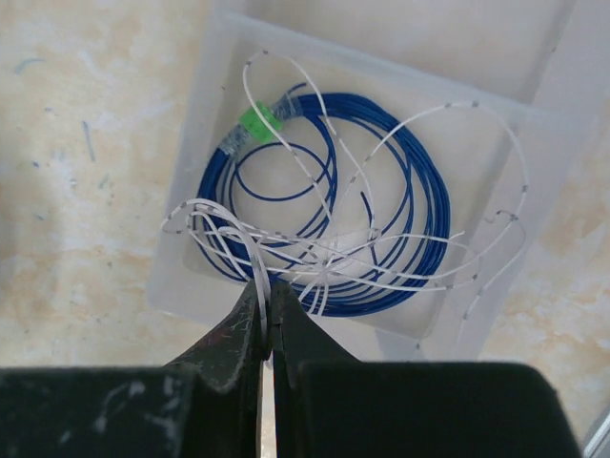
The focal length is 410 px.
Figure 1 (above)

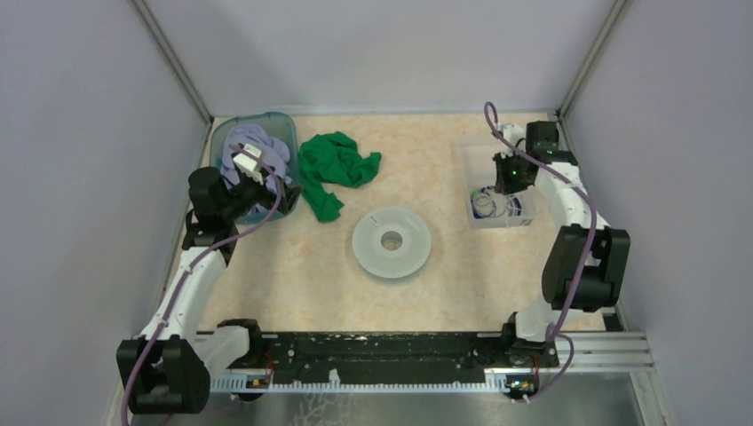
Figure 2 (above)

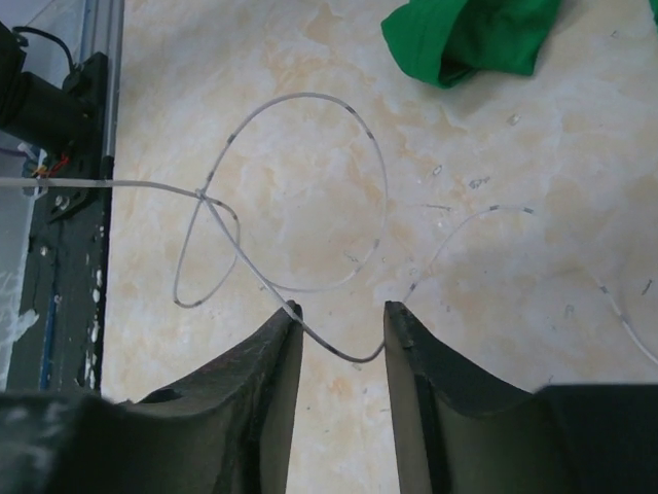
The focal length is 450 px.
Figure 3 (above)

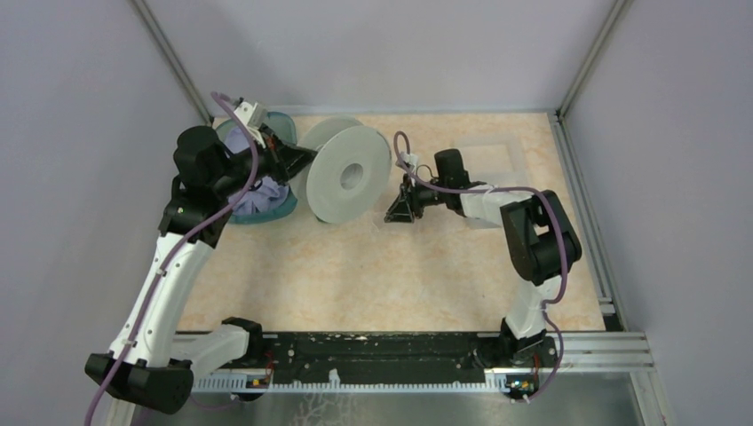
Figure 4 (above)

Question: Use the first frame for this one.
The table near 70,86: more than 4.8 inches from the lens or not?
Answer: Yes.

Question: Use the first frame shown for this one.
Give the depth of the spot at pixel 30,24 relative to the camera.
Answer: 8.9 inches.

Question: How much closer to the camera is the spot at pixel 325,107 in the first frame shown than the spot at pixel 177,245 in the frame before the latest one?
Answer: 4.9 inches.

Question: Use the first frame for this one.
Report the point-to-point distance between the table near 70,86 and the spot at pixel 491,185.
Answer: 10.0 inches.

